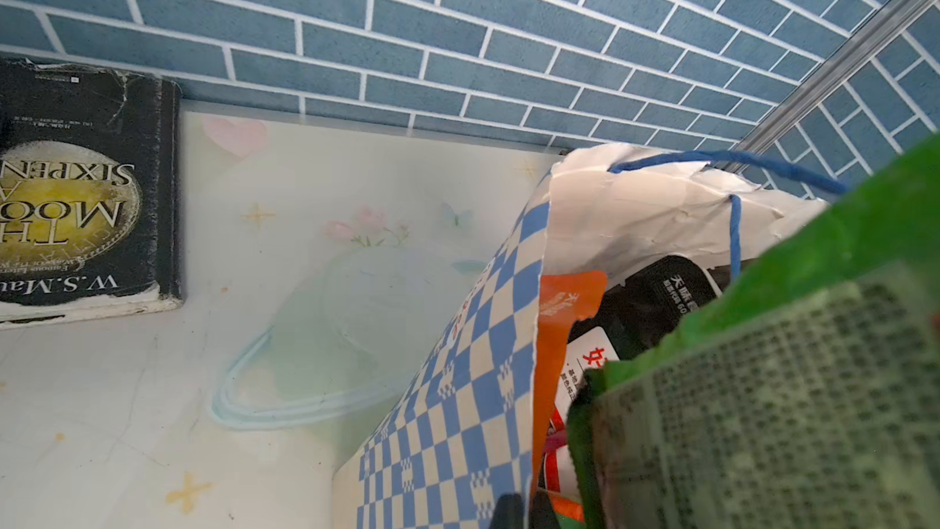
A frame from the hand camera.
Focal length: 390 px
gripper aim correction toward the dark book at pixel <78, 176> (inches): left by 13.5, up by 0.8
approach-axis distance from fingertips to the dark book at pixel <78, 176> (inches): 9.4
